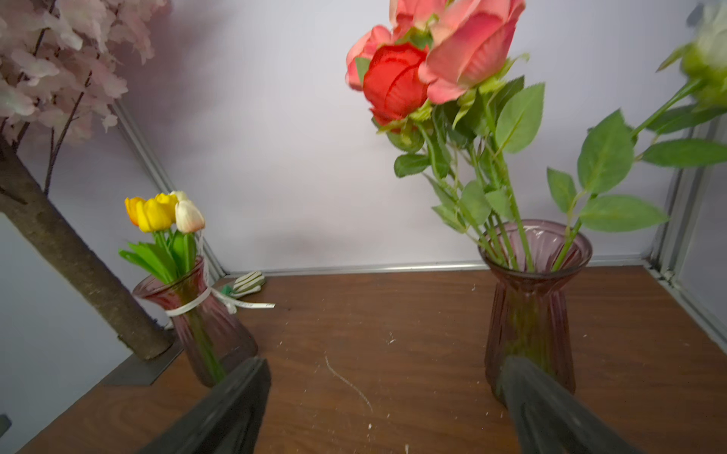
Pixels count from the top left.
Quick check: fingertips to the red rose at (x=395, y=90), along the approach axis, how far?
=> 20.0 centimeters
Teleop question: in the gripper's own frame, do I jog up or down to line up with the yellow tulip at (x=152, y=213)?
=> down
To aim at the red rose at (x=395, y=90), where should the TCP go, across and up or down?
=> 2.0 centimeters to the right / 8.8 centimeters up
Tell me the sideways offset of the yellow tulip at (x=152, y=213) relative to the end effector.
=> 31.9 centimeters to the left
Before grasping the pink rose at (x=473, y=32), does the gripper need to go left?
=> nope
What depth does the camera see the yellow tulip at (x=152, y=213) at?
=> 36.8 centimeters
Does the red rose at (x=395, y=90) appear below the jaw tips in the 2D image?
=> nope
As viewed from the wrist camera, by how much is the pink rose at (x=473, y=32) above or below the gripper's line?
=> 12.4 centimeters up
